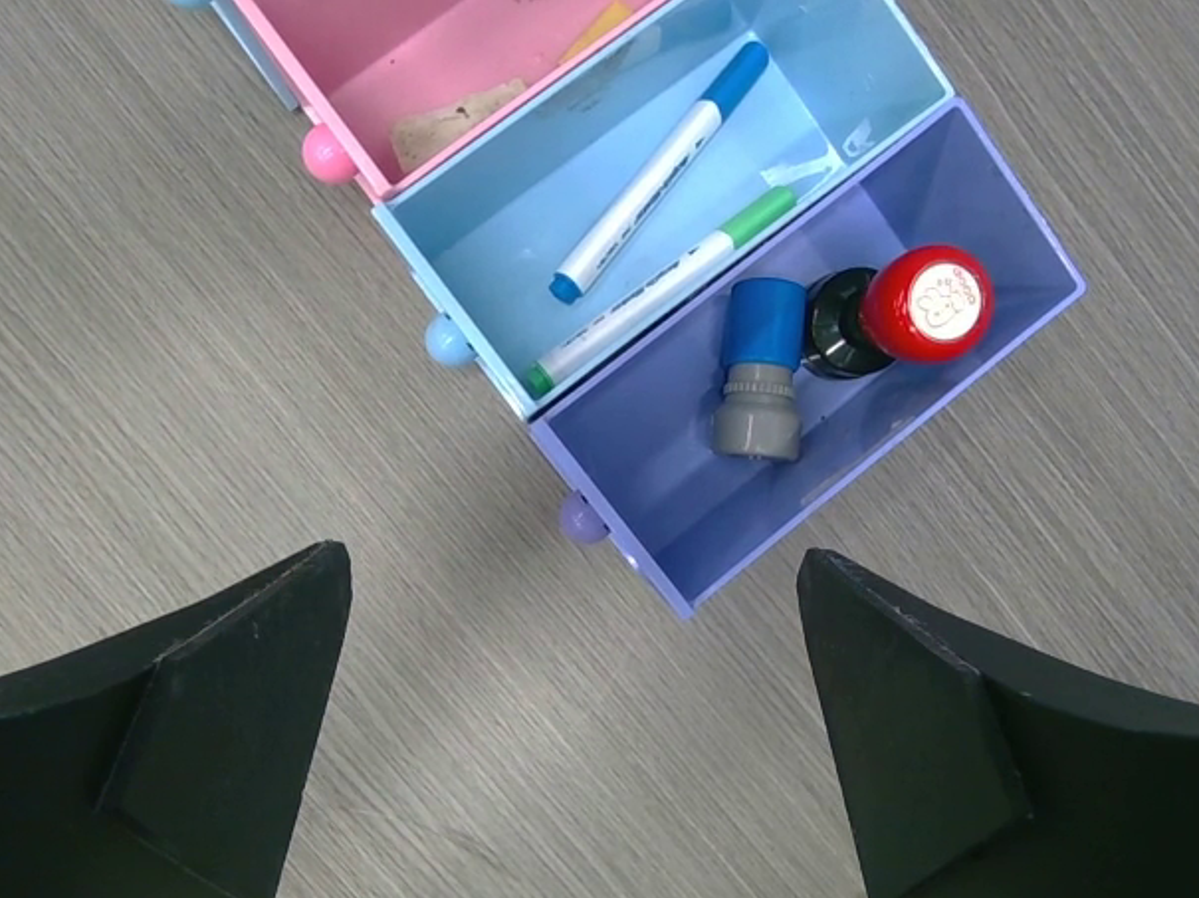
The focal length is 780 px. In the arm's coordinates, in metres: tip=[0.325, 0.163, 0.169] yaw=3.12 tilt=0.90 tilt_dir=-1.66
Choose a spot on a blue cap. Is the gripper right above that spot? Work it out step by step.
Blue cap: pixel (765, 304)
Spot straight below the gripper: (541, 526)
Error right in the picture ~ 0.077 m
Error up in the picture ~ 0.082 m
Picture right, in the arm's axes = (cos(yaw), sin(yaw)) = (cos(3.12), sin(3.12)) = (-1.000, 0.022)
Picture up, in the arm's axes = (-sin(yaw), cos(yaw)) = (-0.022, -1.000)
Move = error right * picture right + error up * picture up = 0.077 * (-1.000, 0.022) + 0.082 * (-0.022, -1.000) = (-0.079, -0.080) m
New position = tip + move = (0.325, 0.163) + (-0.079, -0.080) = (0.246, 0.083) m
Distance to move = sqrt((-0.079)**2 + (-0.080)**2) = 0.112 m
Lined up (within 0.02 m)? 0.112 >= 0.02, so no
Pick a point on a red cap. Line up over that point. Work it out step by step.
Red cap: pixel (928, 304)
Spot straight below the gripper: (541, 526)
Error right in the picture ~ 0.111 m
Error up in the picture ~ 0.071 m
Picture right, in the arm's axes = (cos(yaw), sin(yaw)) = (cos(3.12), sin(3.12)) = (-1.000, 0.022)
Picture up, in the arm's axes = (-sin(yaw), cos(yaw)) = (-0.022, -1.000)
Move = error right * picture right + error up * picture up = 0.111 * (-1.000, 0.022) + 0.071 * (-0.022, -1.000) = (-0.113, -0.069) m
New position = tip + move = (0.325, 0.163) + (-0.113, -0.069) = (0.212, 0.094) m
Distance to move = sqrt((-0.113)**2 + (-0.069)**2) = 0.132 m
Lined up before the move (within 0.02 m)? 0.132 >= 0.02, so no
